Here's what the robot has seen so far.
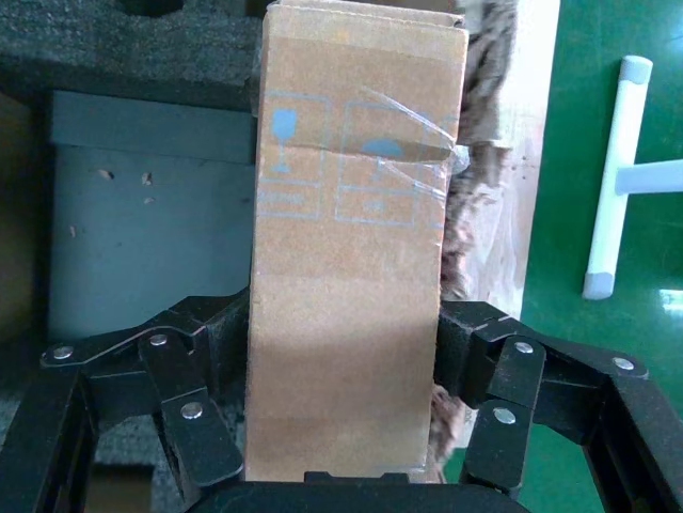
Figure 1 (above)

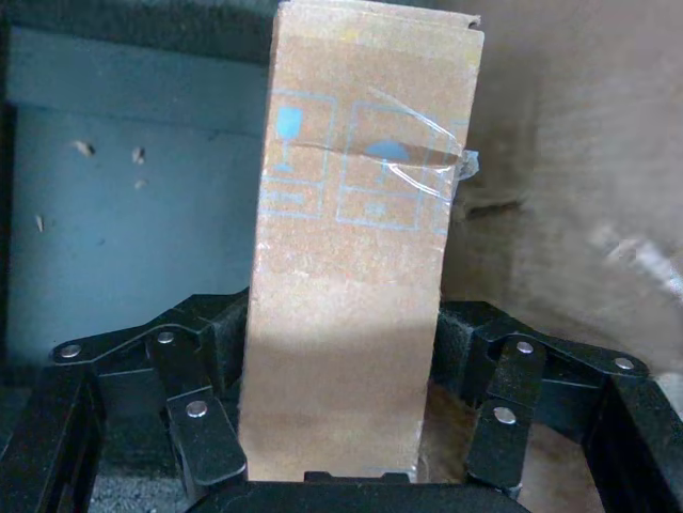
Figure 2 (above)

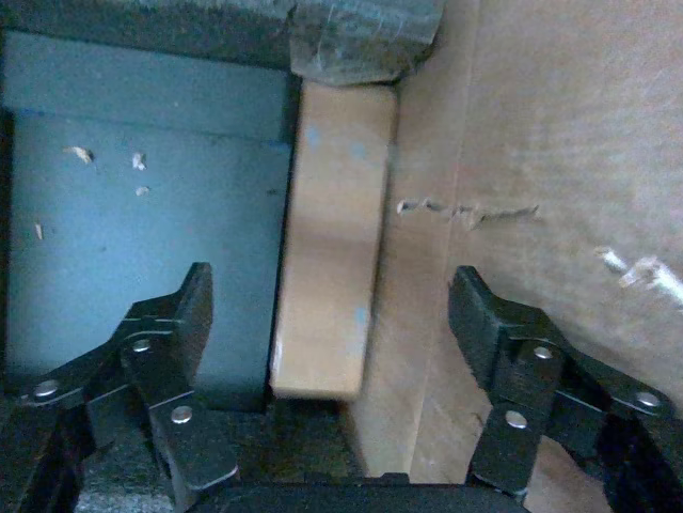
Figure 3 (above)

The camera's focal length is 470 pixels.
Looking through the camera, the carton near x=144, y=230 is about 302 millimeters away.
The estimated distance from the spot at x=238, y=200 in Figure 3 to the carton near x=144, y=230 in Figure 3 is 66 millimeters.
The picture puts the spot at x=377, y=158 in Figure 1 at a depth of 124 millimeters.
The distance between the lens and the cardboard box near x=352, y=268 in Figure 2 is 125 millimeters.
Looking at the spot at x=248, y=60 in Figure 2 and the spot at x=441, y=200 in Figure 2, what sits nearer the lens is the spot at x=441, y=200 in Figure 2.
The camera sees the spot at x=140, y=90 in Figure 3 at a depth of 279 millimeters.
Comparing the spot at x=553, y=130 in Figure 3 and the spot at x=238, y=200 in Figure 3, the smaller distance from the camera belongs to the spot at x=553, y=130 in Figure 3.
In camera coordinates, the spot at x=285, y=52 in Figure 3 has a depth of 258 millimeters.
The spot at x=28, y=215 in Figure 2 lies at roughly 295 millimeters from the camera.
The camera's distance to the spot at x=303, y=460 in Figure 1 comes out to 127 millimeters.
